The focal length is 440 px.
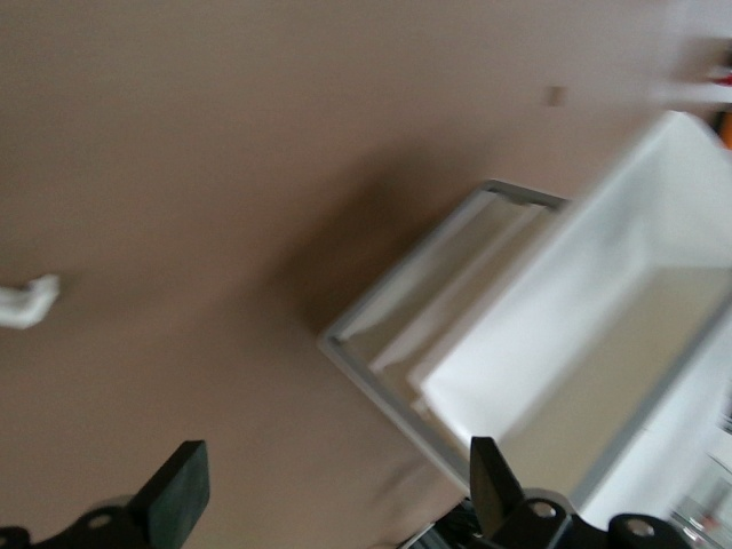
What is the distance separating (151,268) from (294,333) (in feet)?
0.519

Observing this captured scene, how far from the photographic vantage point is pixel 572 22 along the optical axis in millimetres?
519

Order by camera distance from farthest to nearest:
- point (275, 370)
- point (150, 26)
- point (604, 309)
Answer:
point (275, 370) > point (604, 309) > point (150, 26)

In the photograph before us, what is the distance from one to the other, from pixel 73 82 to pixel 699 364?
0.453 m

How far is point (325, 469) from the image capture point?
0.573 metres

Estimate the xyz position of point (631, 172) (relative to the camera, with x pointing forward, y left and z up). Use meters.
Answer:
(0.325, -0.194, 0.079)

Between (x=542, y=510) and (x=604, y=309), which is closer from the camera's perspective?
(x=542, y=510)

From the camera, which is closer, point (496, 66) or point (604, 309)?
point (604, 309)

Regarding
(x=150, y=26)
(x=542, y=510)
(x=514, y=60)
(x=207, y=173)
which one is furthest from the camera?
(x=514, y=60)

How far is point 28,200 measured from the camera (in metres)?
0.278

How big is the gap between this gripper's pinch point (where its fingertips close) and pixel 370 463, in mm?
509

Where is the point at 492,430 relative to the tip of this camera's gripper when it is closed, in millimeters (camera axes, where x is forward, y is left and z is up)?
(194, -110, -60)

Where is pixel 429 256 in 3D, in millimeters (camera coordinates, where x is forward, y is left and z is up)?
(497, -67, 26)

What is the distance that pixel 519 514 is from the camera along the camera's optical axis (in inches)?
4.05

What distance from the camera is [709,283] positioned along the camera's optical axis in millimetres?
366

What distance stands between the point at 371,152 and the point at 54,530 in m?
0.434

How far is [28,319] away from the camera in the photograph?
0.282 m

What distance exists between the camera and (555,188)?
24.96 inches

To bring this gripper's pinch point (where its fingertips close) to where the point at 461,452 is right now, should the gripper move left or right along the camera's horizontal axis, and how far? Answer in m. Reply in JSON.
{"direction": "right", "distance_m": 0.081}

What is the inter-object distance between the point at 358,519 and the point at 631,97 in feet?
2.505

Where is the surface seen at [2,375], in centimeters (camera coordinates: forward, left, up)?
(30.7, 25.6, -6.7)

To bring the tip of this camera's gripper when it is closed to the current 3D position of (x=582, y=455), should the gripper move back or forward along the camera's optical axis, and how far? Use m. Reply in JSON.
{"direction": "forward", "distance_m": 0.140}

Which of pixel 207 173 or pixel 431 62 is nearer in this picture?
pixel 207 173

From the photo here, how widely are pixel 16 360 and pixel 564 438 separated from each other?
39.6 cm

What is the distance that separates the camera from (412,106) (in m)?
0.429

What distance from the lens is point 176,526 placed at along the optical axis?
125 millimetres

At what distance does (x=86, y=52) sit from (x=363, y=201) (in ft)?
0.810
